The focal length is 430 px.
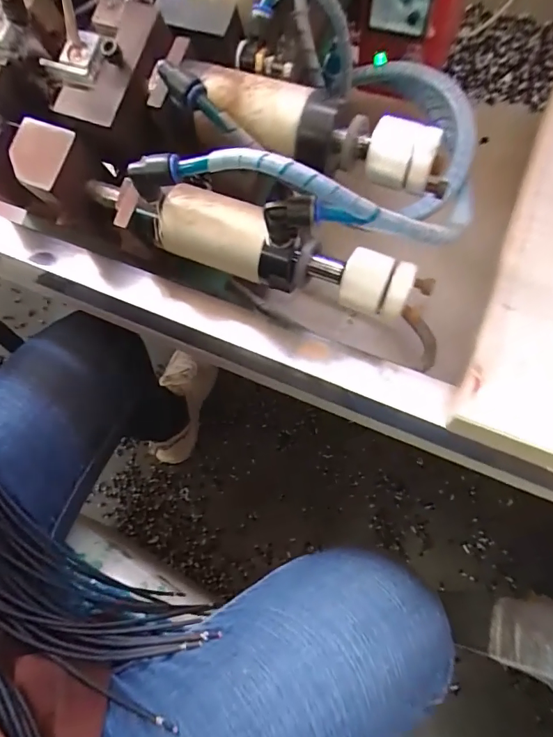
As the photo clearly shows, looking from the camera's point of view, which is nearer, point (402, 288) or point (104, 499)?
point (402, 288)

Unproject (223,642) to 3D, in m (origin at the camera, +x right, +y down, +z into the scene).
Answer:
(-0.038, 0.196, 0.304)

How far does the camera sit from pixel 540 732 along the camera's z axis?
0.643m

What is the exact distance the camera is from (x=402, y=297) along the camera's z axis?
201 millimetres

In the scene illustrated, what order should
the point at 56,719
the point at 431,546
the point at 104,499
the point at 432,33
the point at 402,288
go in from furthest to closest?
the point at 104,499, the point at 431,546, the point at 432,33, the point at 56,719, the point at 402,288

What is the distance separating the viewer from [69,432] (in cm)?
39.5

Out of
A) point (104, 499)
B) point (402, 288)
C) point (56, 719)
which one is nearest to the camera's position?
point (402, 288)

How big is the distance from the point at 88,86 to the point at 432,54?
0.905 ft

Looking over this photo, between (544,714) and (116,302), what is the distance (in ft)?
2.829

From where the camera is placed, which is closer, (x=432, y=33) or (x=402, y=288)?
(x=402, y=288)

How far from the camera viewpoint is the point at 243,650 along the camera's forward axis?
286mm

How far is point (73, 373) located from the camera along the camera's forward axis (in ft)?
1.298

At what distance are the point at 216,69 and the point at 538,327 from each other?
0.207 metres

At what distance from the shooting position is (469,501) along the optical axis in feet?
2.694

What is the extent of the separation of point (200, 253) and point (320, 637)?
0.810 feet

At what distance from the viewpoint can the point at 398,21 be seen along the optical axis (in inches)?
12.63

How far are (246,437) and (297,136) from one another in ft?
2.467

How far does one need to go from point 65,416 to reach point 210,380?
523mm

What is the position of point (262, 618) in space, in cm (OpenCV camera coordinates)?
(-1.0, 17.5, 29.8)

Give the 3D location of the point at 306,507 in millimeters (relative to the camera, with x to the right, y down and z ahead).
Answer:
(58, 273, 841)

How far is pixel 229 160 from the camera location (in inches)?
7.37

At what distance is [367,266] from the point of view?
204mm

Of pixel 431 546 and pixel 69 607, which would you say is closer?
pixel 69 607
